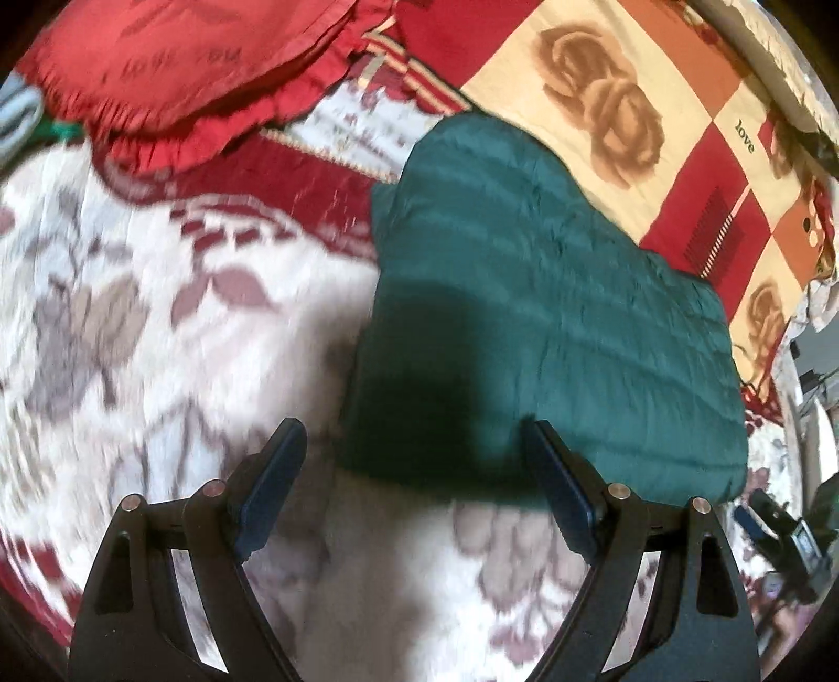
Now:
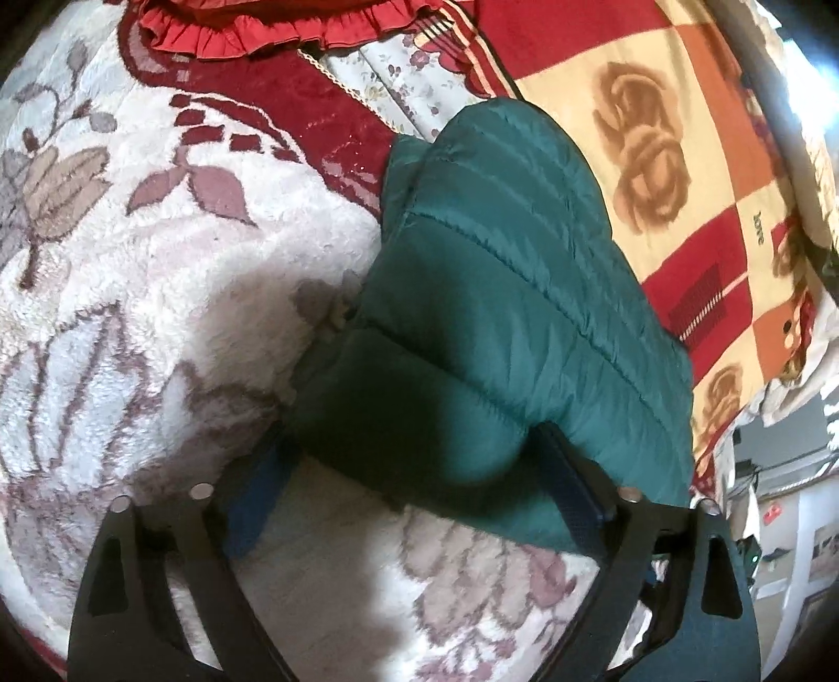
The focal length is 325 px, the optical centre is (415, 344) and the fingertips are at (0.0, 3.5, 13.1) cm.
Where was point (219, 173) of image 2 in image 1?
[235, 271]
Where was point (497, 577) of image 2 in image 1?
[550, 546]
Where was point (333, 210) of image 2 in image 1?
[338, 273]
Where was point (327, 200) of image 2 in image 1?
[331, 265]
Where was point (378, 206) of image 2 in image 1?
[376, 255]
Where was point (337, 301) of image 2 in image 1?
[358, 354]
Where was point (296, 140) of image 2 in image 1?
[290, 216]
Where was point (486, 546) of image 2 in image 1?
[533, 520]
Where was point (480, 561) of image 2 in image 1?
[530, 534]
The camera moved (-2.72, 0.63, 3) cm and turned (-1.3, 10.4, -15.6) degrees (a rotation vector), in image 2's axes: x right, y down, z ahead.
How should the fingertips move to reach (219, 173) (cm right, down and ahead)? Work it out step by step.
In image 1: (235, 271)
Lens distortion: too large to triangulate
Estimated depth ≈ 13.9 cm
Right of the camera ≈ -11.0 cm
Down from the camera ≈ -9.5 cm
Offset = (right, down, depth) - fingertips = (-11.0, -9.5, 13.9) - (0.0, 3.5, 13.1) = (-11.0, -13.0, 0.8) cm
Between the fingers? no
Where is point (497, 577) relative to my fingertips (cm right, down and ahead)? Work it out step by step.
In image 1: (550, 546)
Lens distortion: large, but it has little effect on this depth
With the camera's turn undone = (550, 546) rotated by (1.3, -10.4, 15.6) degrees = (431, 547)
Parallax in x = 431 - 497 = -66 px
Pixels from centre = 431 - 415 = 16 px
Depth = (focal length * move right - pixels from centre * move ahead) / parallax = (325 * (-2.72) - 16 * 3) / (-66) = (-884 - 48) / (-66) = -932 / (-66) = 14.1 cm
Right of the camera ≈ 4.6 cm
Down from the camera ≈ 12.9 cm
Offset = (right, down, depth) - fingertips = (4.6, 12.9, 14.1) - (0.0, 3.5, 13.1) = (4.6, 9.4, 1.0) cm
Between the fingers? no
